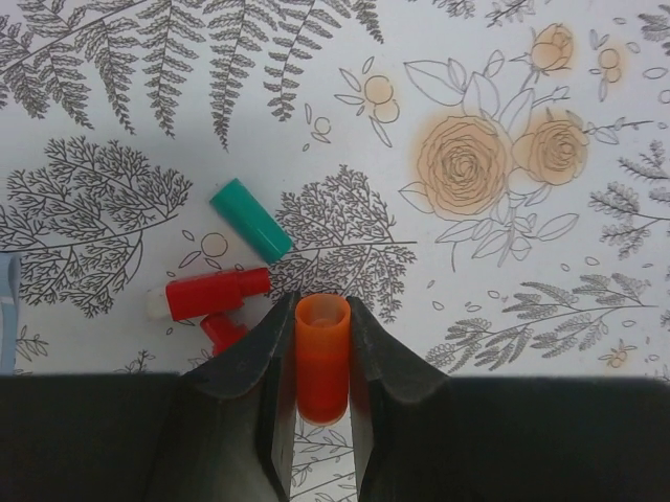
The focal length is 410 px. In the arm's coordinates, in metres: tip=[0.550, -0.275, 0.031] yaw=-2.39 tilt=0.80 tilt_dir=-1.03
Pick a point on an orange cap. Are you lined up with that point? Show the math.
Orange cap: at (321, 314)
Where the gripper would land if it went straight down: (323, 304)
Error right in the picture ≈ -0.004 m
Error up in the picture ≈ 0.001 m
Picture right, in the arm's axes = (cos(yaw), sin(yaw)) = (cos(-2.39), sin(-2.39)) = (-0.731, -0.683)
Picture up, in the arm's axes = (-sin(yaw), cos(yaw)) = (0.683, -0.731)
Move = error right × picture right + error up × picture up = -0.004 × (-0.731, -0.683) + 0.001 × (0.683, -0.731) = (0.004, 0.002) m
Target = tip + move = (0.550, -0.275) + (0.004, 0.002) = (0.554, -0.273) m
Distance to move = √(0.004² + 0.002²) = 0.004 m
Lined up (within 0.02 m)? 0.004 < 0.02, so yes
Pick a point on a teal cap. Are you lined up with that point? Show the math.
Teal cap: at (233, 203)
Where the gripper would land if it went straight down: (323, 304)
Error right in the picture ≈ -0.031 m
Error up in the picture ≈ 0.036 m
Picture right, in the arm's axes = (cos(yaw), sin(yaw)) = (cos(-2.39), sin(-2.39)) = (-0.731, -0.683)
Picture up, in the arm's axes = (-sin(yaw), cos(yaw)) = (0.683, -0.731)
Move = error right × picture right + error up × picture up = -0.031 × (-0.731, -0.683) + 0.036 × (0.683, -0.731) = (0.047, -0.005) m
Target = tip + move = (0.550, -0.275) + (0.047, -0.005) = (0.597, -0.280) m
Distance to move = √(0.047² + (-0.005)²) = 0.047 m
Lined up (within 0.02 m)? 0.047 ≥ 0.02, so no
